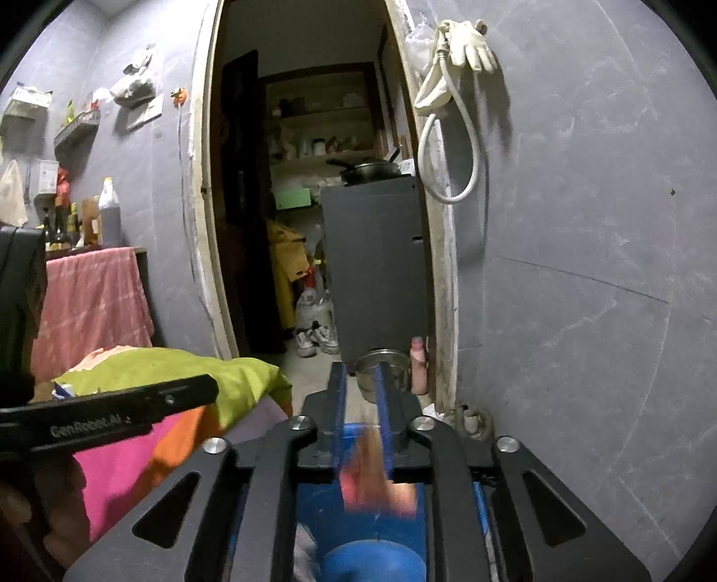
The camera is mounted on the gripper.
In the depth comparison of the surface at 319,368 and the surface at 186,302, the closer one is the surface at 186,302.
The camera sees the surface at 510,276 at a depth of 61.0 centimetres.
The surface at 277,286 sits 164.7 centimetres from the camera.
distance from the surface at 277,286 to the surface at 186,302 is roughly 89.7 centimetres
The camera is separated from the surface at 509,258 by 60.3 centimetres.
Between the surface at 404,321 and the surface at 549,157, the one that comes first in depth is the surface at 549,157.
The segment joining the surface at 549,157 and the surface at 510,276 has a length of 31.9 centimetres.
